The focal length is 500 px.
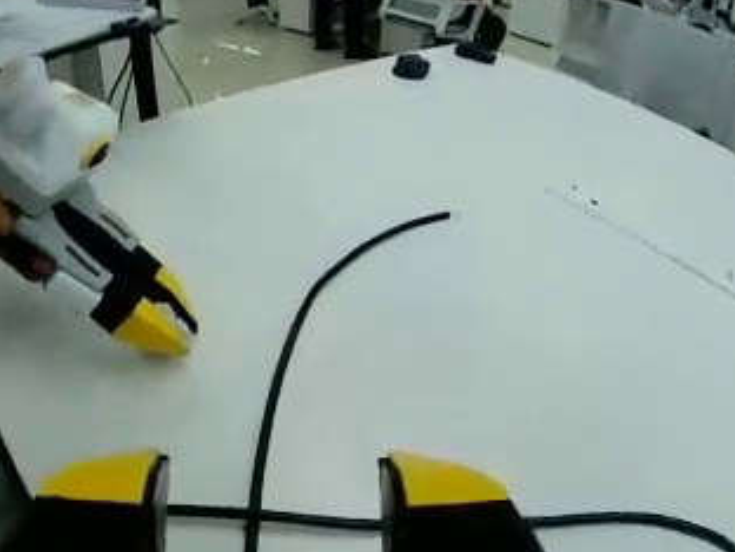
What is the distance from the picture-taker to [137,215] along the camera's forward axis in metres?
0.433

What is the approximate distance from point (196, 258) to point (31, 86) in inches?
8.69

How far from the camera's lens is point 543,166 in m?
0.617

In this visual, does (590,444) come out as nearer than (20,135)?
No

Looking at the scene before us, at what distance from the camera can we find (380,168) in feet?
1.828

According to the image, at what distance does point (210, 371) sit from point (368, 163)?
0.333 metres

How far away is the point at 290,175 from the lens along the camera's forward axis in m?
0.522

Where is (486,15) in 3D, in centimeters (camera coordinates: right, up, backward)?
(84.4, 167.1, -289.9)

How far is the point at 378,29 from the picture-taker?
12.154 feet

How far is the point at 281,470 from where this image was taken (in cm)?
26.3

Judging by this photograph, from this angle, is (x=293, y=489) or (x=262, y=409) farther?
(x=262, y=409)

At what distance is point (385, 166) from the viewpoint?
1.845 ft

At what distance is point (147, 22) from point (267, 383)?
1.585 ft

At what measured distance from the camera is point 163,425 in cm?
27.2

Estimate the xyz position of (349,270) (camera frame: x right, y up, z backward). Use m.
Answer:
(-0.014, 0.005, -0.409)

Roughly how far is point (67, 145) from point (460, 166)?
1.506ft

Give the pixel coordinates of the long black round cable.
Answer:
(260, 461)

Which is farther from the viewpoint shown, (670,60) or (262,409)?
(670,60)
